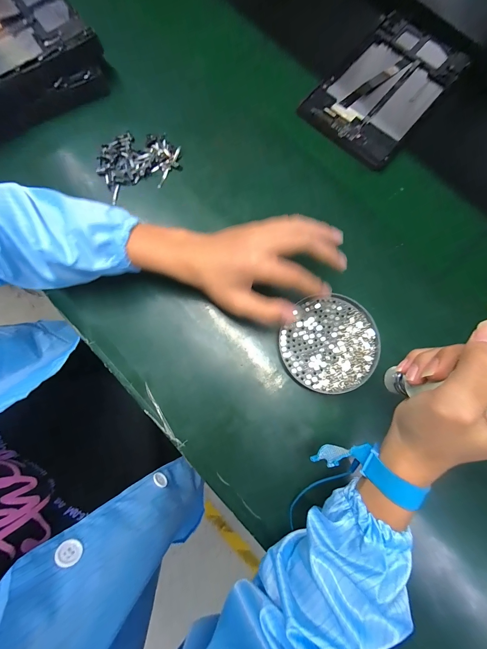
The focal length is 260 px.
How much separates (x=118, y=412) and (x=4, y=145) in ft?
1.318

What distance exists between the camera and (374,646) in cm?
18.2

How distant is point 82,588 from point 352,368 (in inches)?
12.04

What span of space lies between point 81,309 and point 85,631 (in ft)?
0.950

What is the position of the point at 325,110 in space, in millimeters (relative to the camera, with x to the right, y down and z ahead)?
(120, -312, 374)

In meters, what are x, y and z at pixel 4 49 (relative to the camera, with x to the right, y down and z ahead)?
(-0.301, -0.347, 0.338)

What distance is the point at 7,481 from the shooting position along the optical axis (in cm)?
22.2

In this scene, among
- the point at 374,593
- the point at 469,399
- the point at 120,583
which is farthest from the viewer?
the point at 120,583

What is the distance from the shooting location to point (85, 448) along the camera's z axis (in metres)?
0.360

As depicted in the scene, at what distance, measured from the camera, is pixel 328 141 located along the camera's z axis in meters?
0.363

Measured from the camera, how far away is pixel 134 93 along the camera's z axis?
0.412 metres

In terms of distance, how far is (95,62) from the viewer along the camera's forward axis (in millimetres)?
358

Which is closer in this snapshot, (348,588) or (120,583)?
(348,588)

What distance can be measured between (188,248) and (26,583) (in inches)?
11.47

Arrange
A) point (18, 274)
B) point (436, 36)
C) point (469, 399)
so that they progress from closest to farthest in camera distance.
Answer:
point (469, 399) < point (18, 274) < point (436, 36)

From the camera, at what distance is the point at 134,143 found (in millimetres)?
366

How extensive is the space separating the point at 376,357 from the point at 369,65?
1.456 ft

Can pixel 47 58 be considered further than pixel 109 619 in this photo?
Yes

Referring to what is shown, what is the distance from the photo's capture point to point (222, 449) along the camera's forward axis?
288 mm

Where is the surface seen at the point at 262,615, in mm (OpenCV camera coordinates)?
(16, 240, 212)

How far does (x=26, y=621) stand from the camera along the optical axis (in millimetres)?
177

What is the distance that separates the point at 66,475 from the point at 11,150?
0.444m

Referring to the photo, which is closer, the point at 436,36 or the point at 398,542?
the point at 398,542
